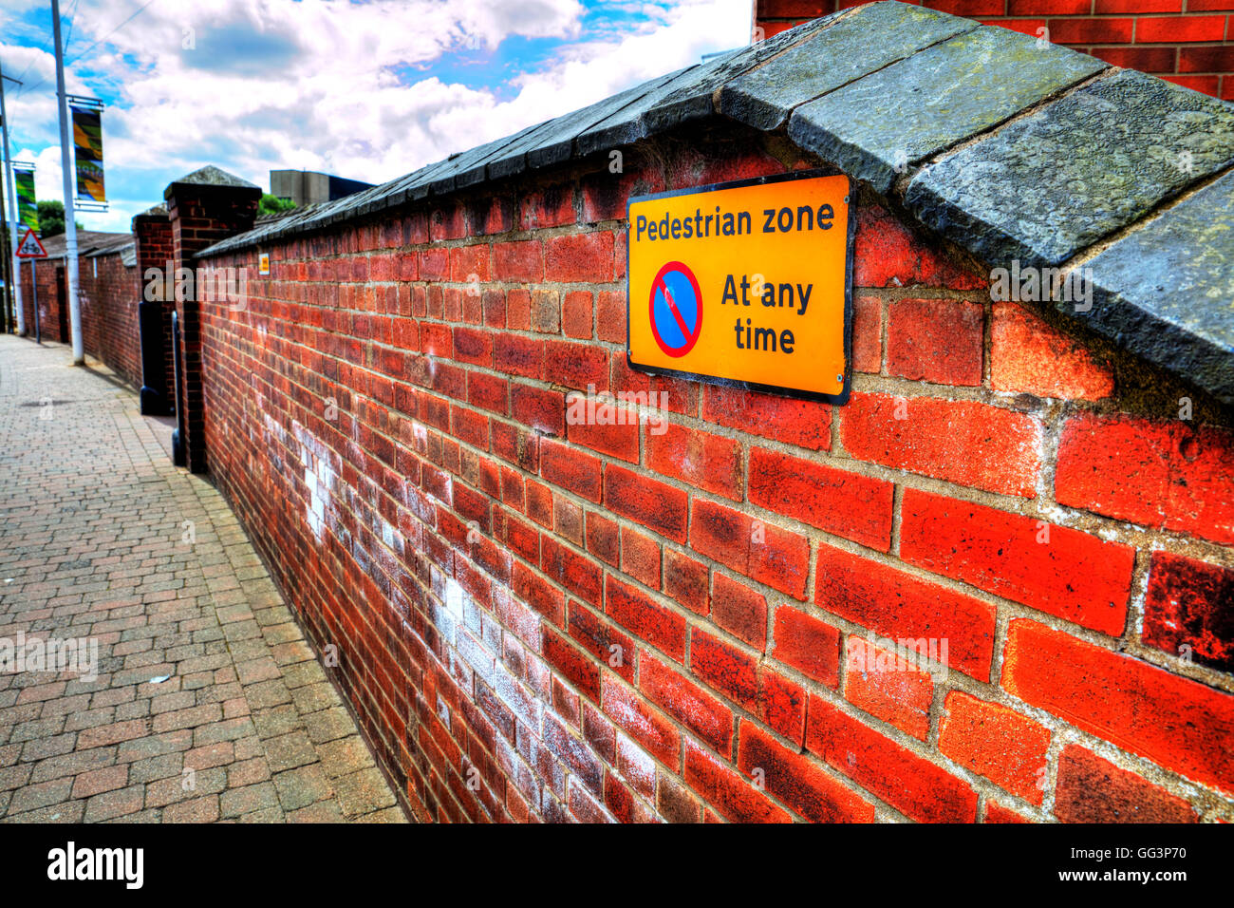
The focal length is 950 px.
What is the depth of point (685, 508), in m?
1.193
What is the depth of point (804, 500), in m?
1.014
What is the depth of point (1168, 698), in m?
0.738
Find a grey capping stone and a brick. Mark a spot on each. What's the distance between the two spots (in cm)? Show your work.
Grey capping stone: pixel (934, 101), depth ≈ 88.0 cm
Brick: pixel (1020, 558), depth ≈ 81.9 cm
Gap in the image plane ≈ 41.9 cm
Depth gap = 88.0 - 81.9 = 6.1 cm
Distance = √(gap in the image plane² + depth gap²) = √(41.9² + 6.1²) = 42.3 cm
